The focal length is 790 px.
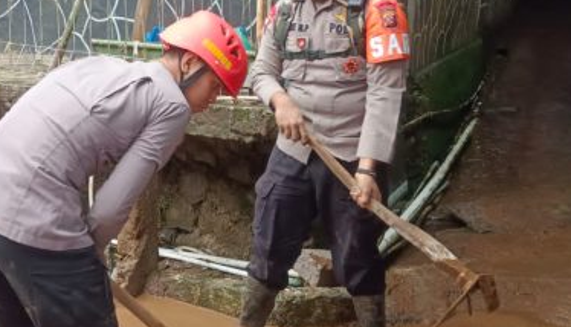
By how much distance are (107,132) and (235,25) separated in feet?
10.9

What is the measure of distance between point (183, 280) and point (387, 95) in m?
1.73

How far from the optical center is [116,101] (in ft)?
7.52

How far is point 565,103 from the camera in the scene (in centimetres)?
857

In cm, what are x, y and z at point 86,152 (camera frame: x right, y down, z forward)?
(-60, -3, 232)

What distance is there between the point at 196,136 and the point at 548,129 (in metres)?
4.40

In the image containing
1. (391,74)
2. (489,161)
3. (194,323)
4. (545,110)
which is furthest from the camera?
(545,110)

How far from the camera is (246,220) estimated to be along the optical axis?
16.4 feet

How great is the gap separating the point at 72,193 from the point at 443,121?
5.46 metres

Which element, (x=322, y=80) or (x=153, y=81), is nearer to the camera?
(x=153, y=81)

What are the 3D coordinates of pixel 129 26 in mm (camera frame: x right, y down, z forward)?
(-1202, -1049, 5960)

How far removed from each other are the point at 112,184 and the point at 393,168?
3764 millimetres

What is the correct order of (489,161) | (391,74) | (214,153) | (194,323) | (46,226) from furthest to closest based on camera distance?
(489,161) → (214,153) → (194,323) → (391,74) → (46,226)

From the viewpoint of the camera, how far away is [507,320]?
413 cm

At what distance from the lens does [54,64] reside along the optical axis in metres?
4.40

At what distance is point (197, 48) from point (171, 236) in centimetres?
275

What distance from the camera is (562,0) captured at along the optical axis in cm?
1381

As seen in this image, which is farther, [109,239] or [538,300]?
[538,300]

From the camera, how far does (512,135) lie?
7706 millimetres

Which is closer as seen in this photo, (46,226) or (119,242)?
(46,226)

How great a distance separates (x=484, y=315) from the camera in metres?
4.17

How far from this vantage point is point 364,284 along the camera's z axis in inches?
136

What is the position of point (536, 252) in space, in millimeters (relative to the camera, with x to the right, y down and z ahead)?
(1564, 554, 5124)
